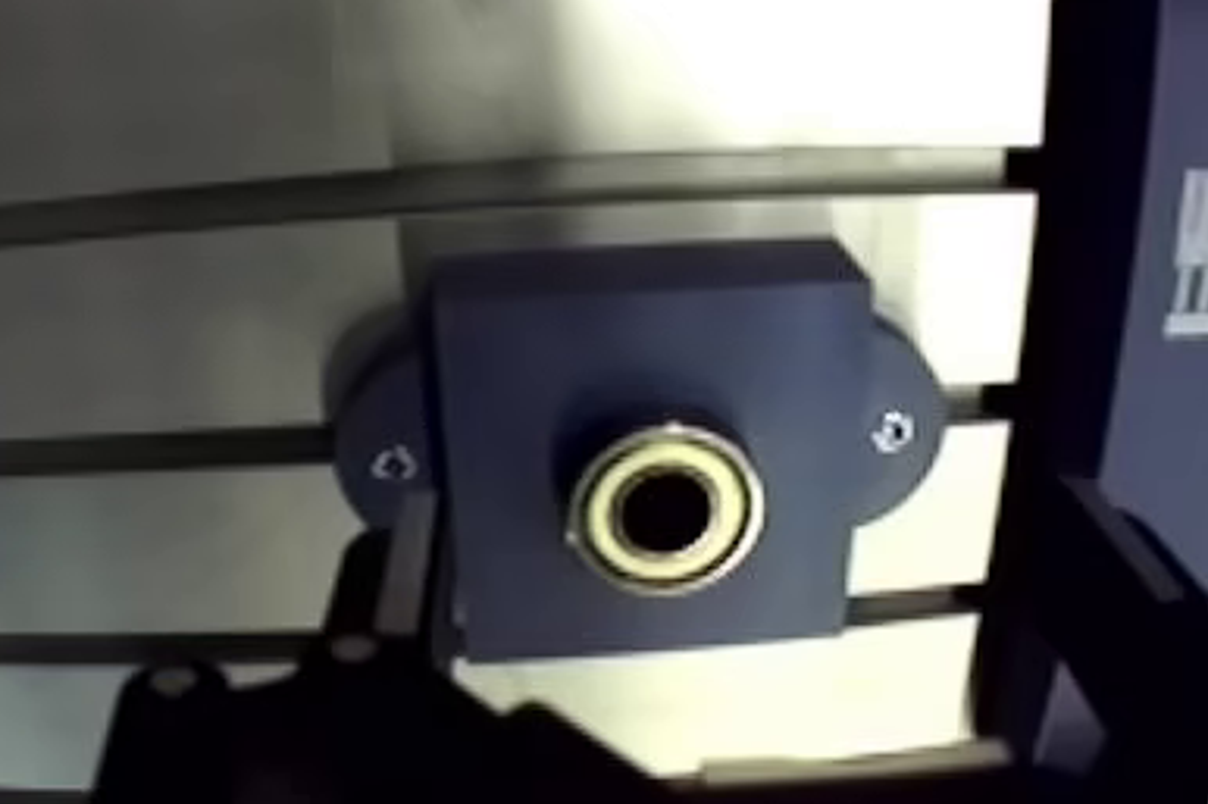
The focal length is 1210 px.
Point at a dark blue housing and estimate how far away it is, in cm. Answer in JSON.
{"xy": [508, 405], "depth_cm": 20.5}
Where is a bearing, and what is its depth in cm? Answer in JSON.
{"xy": [668, 502], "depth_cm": 21.1}
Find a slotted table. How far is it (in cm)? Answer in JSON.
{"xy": [1, 251], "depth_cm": 21.5}
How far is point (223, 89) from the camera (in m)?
0.20
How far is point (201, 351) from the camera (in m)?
0.23
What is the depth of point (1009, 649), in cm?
25.5
